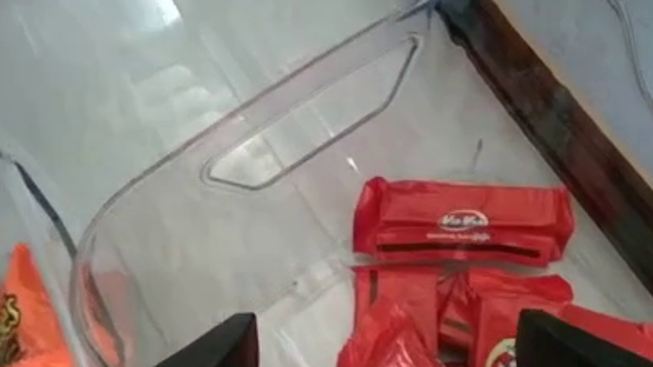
Point to any red candies. Answer not visible if you can't see it.
(452, 217)
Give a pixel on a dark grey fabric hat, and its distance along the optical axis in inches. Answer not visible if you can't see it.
not visible
